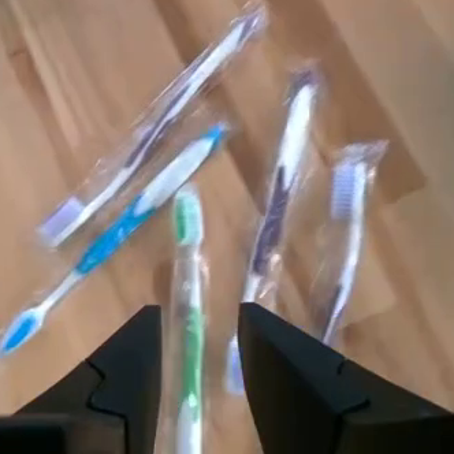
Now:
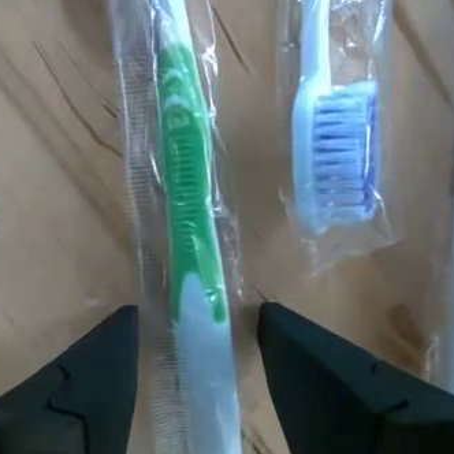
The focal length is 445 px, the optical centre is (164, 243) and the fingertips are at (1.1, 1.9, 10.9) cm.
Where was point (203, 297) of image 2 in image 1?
[188, 410]
